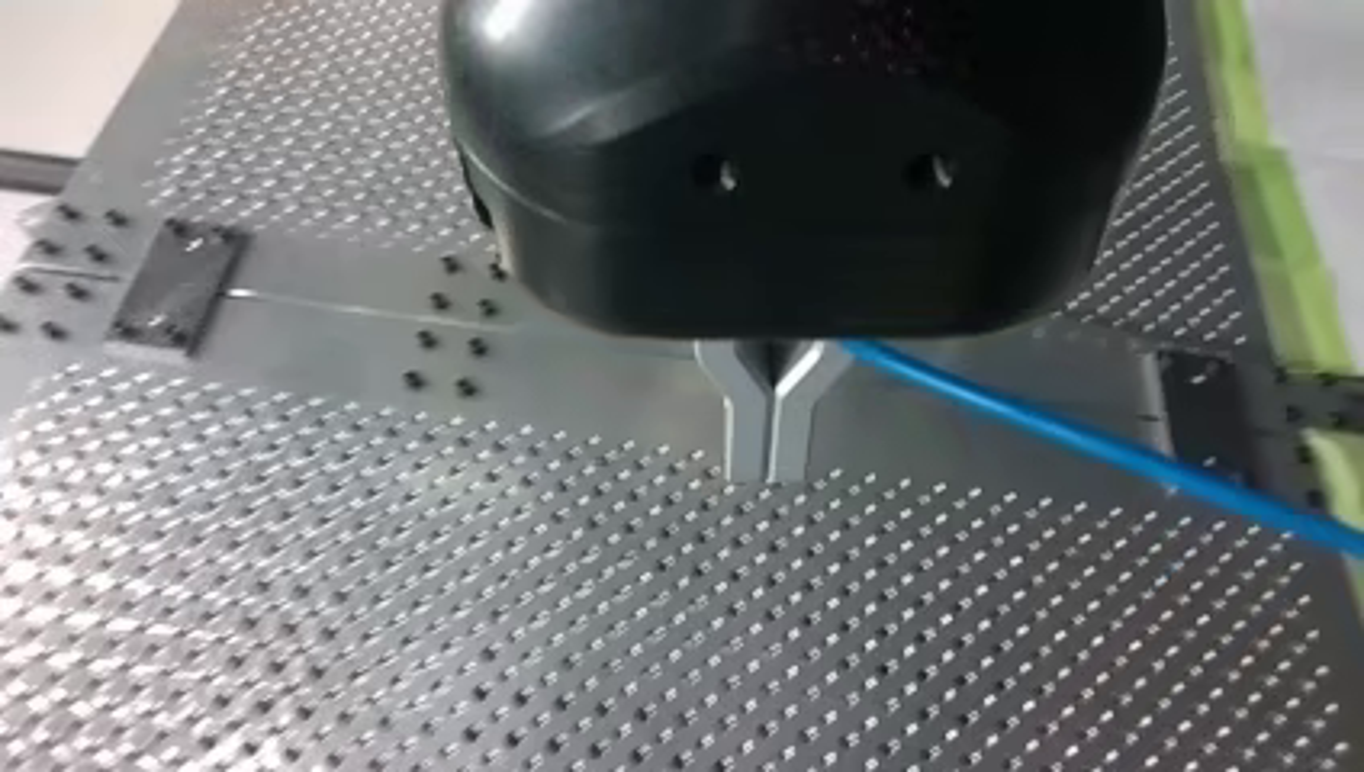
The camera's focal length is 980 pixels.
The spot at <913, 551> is 0 centimetres above the table.
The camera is 48 centimetres above the table.
